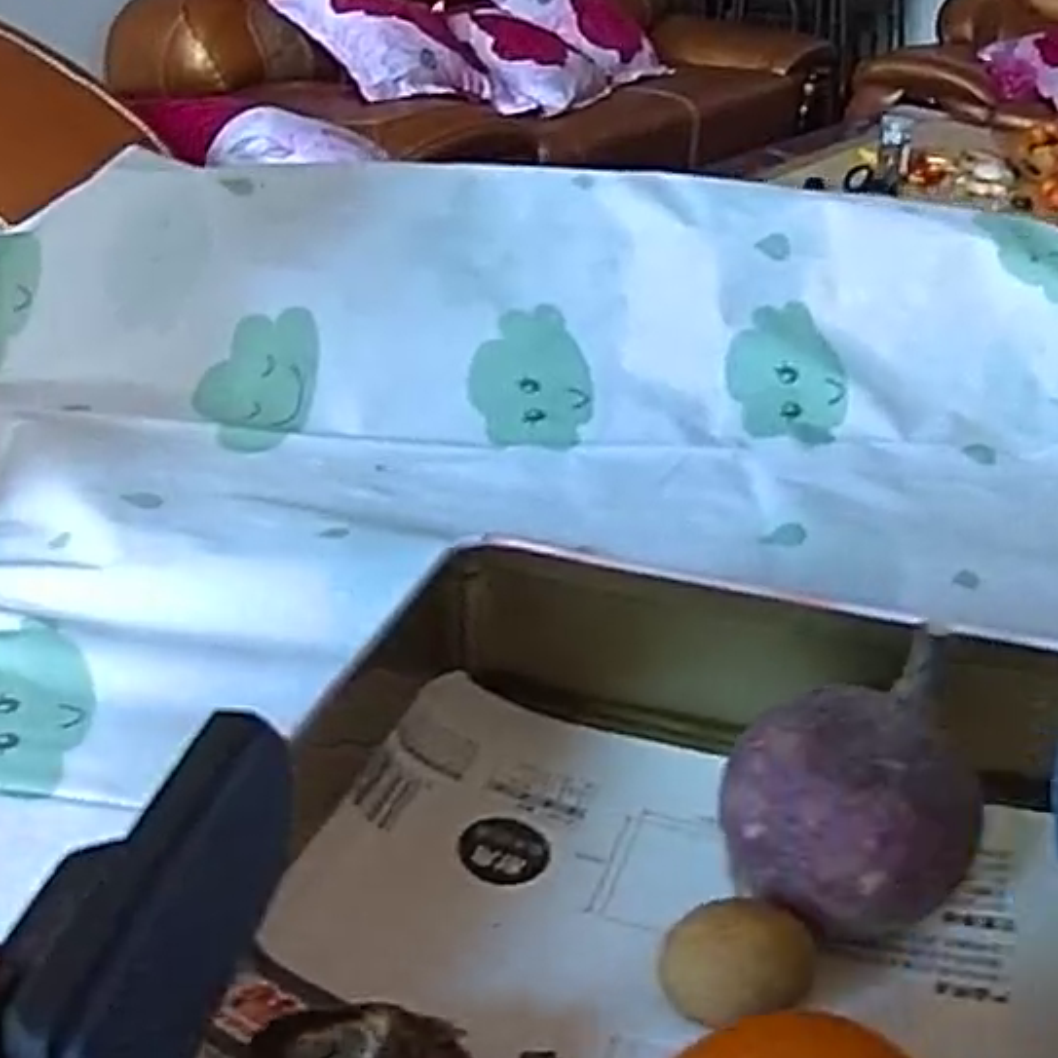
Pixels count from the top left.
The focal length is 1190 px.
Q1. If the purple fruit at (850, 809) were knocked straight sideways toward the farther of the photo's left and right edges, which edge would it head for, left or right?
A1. Left.

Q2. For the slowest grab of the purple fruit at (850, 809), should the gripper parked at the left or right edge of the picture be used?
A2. Left.

